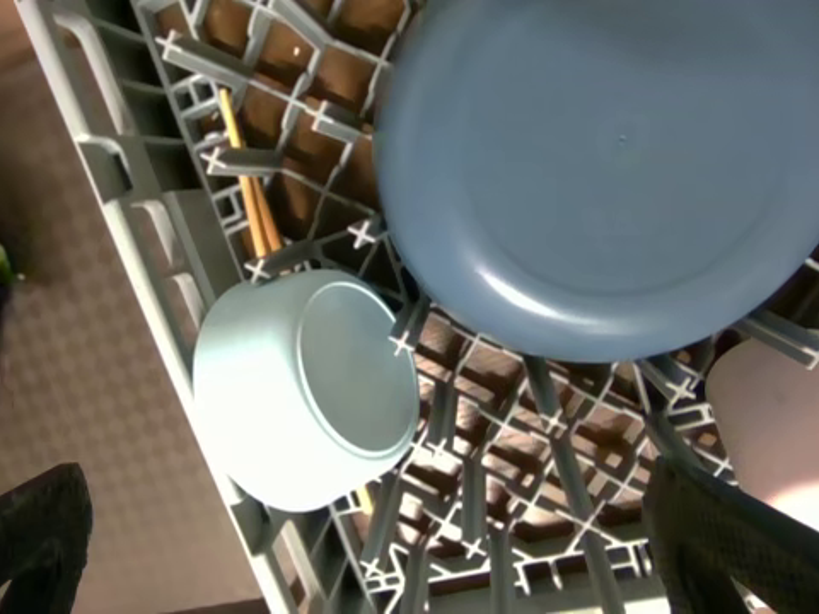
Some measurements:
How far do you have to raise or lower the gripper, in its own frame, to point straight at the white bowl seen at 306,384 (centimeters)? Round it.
down: 5
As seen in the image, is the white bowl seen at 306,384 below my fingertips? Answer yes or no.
No
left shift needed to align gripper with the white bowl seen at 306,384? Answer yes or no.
Yes
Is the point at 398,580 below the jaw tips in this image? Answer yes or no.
Yes
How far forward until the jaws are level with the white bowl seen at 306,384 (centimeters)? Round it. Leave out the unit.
12
